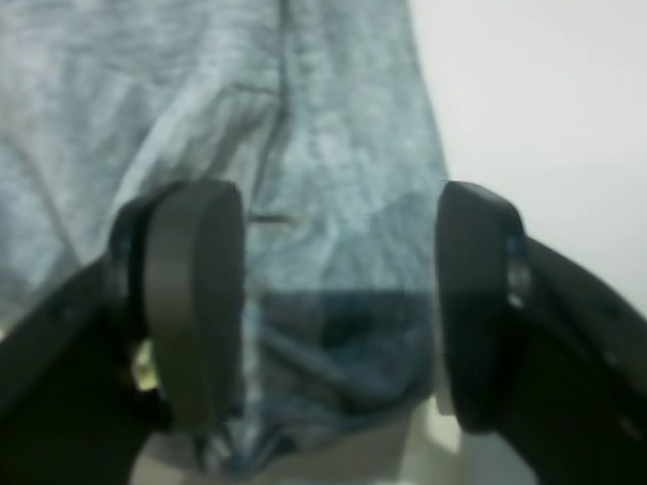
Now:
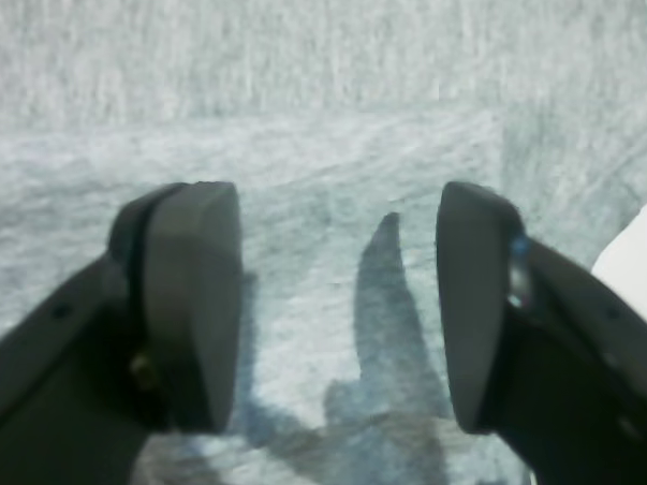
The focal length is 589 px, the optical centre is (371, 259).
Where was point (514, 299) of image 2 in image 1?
on the gripper
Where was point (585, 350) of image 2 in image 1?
on the gripper
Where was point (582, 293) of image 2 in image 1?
on the gripper
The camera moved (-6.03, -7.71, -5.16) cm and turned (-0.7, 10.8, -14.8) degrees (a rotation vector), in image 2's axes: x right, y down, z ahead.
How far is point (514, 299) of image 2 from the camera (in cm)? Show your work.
Same point in image 1: it moves with the camera, so can't triangulate
Depth by eye ≈ 7.8 cm
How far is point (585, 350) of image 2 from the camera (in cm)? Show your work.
Same point in image 1: it moves with the camera, so can't triangulate
Depth by eye ≈ 6.8 cm
